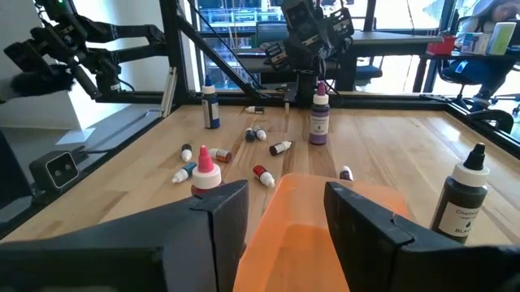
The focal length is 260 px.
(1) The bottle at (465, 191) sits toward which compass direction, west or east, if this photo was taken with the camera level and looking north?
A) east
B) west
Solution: A
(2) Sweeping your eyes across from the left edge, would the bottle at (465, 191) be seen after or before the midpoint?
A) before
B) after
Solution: B
